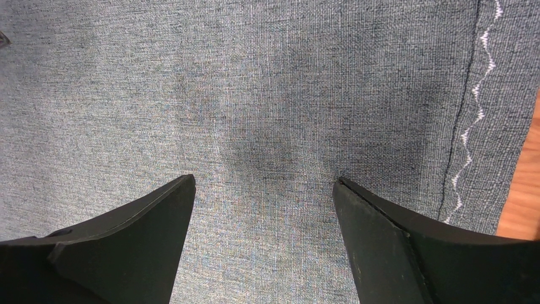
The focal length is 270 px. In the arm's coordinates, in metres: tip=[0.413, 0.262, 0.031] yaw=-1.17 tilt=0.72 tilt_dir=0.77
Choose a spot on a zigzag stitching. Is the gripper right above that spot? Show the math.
Zigzag stitching: pixel (480, 115)
Going straight down, the gripper lands at: (271, 175)
Offset right in the image ~ 0.098 m
Offset up in the image ~ 0.038 m
Image right, in the arm's axes = (cos(yaw), sin(yaw)) = (cos(-1.17), sin(-1.17)) = (0.390, -0.921)
Image up, in the arm's axes = (-sin(yaw), cos(yaw)) = (0.921, 0.390)
Move = offset right * image right + offset up * image up = 0.098 * (0.390, -0.921) + 0.038 * (0.921, 0.390) = (0.073, -0.075) m
Goal = tip + move = (0.413, 0.262) + (0.073, -0.075) = (0.486, 0.187) m
Distance to move = sqrt(0.073**2 + (-0.075)**2) = 0.105 m
Lined up (within 0.02 m)? 0.105 >= 0.02, so no
